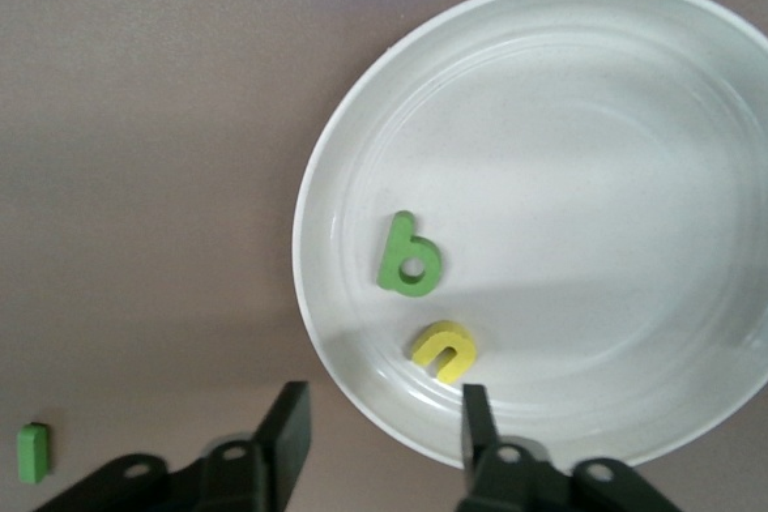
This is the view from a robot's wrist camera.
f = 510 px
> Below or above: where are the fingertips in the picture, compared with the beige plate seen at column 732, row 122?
Below.
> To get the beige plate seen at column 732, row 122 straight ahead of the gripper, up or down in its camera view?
Up.
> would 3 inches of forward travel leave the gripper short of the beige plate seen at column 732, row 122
No.
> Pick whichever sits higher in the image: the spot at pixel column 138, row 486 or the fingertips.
The fingertips.
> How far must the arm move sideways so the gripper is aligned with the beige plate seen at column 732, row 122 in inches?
Right 4.9 inches.
